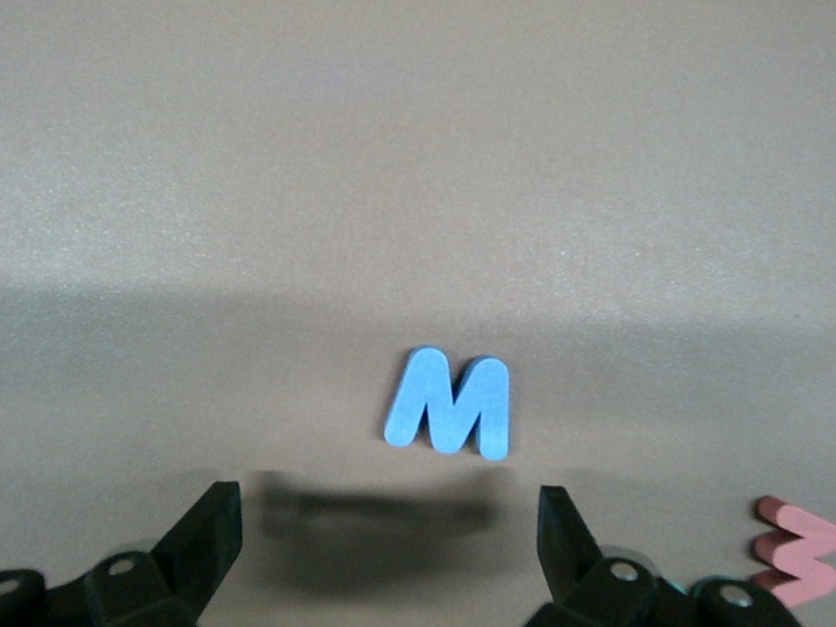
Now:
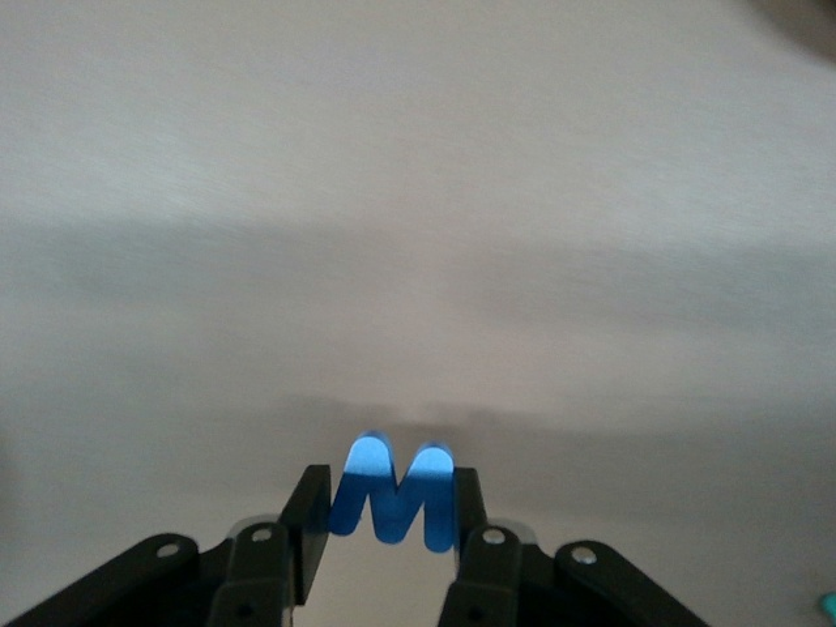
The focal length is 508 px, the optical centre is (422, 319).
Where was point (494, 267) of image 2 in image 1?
[236, 165]
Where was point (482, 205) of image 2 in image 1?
[221, 88]
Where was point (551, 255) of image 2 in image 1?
[308, 153]
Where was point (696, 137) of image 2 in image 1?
[475, 25]
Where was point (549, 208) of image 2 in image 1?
[304, 96]
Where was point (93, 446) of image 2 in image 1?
out of view
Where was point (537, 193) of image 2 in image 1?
[289, 78]
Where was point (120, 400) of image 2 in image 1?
out of view
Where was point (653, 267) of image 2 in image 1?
[433, 173]
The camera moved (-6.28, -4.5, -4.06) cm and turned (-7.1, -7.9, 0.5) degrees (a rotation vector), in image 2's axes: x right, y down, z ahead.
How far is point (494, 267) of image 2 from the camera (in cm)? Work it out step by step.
Match in image 1: (236, 165)
Lens distortion: small
With the camera's turn undone = (236, 165) rotated by (7.1, 7.9, -0.5) degrees = (304, 102)
Disparity in x = 304 - 494 = -190 px
Pixels from centre = 304 - 422 = -118 px
Depth = (focal length × move right - pixels from centre × move ahead) / disparity = (508 × (-6.28) - (-118) × (-4.06)) / (-190) = (-3190.24 - 479.08) / (-190) = -3669.32 / (-190) = 19.3 cm
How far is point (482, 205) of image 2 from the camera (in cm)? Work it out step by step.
Match in image 1: (221, 88)
Lens distortion: small
With the camera's turn undone = (221, 88) rotated by (7.1, 7.9, -0.5) degrees = (286, 21)
Disparity in x = 286 - 482 = -196 px
Pixels from centre = 286 - 422 = -136 px
Depth = (focal length × move right - pixels from centre × move ahead) / disparity = (508 × (-6.28) - (-136) × (-4.06)) / (-196) = (-3190.24 - 552.16) / (-196) = -3742.4 / (-196) = 19.1 cm
